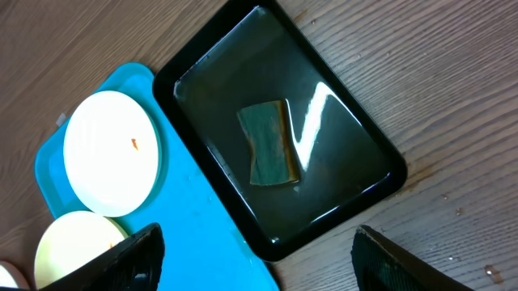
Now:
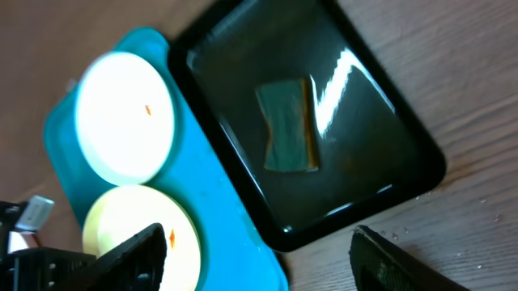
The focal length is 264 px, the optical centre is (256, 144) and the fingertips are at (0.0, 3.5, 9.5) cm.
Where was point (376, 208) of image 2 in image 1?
[352, 213]
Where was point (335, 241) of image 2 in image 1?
[321, 247]
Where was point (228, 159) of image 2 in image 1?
[215, 178]
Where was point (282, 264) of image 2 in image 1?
[274, 274]
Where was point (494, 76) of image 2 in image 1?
[439, 88]
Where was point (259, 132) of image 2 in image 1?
[243, 151]
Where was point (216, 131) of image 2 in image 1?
[203, 152]
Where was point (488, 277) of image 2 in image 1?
[458, 267]
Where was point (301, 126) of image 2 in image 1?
[280, 143]
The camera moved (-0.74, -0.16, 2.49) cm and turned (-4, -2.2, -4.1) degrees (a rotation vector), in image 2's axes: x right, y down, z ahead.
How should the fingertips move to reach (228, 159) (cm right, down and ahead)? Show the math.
Same point in image 1: (215, 178)
Lens distortion: small
Corrected for the turn = (215, 178) rotated by (4, 2.2, 4.1) degrees = (224, 157)
Parallax in x = 224 - 228 = -4 px, too small to triangulate
Depth ~ 31.7 cm
Right of the camera = (x - centre x) * depth / focal length = (228 - 256) * 31.7 / 264 = -3.4 cm
Down from the camera = (y - centre y) * depth / focal length = (159 - 144) * 31.7 / 264 = 1.8 cm
Offset = (right, down, depth) - fingertips = (-3.4, 1.8, 31.7) - (0.0, 3.5, 9.5) = (-3.4, -1.7, 22.2) cm
Between the fingers? no
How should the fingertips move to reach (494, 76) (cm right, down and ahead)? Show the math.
Same point in image 1: (439, 88)
Lens distortion: small
Corrected for the turn = (439, 88) rotated by (4, 2.2, 4.1) degrees = (462, 81)
Parallax in x = 462 - 494 = -32 px
Pixels from centre = 462 - 256 = 206 px
Depth = (focal length * move right - pixels from centre * move ahead) / parallax = (264 * (-0.74) - 206 * 2.49) / (-32) = (-195.36 - 512.94) / (-32) = -708.3 / (-32) = 22.1 cm
Right of the camera ~ 20.2 cm
Down from the camera ~ -5.8 cm
Offset = (right, down, depth) - fingertips = (20.2, -5.8, 22.1) - (0.0, 3.5, 9.5) = (20.2, -9.3, 12.6) cm
Between the fingers? no
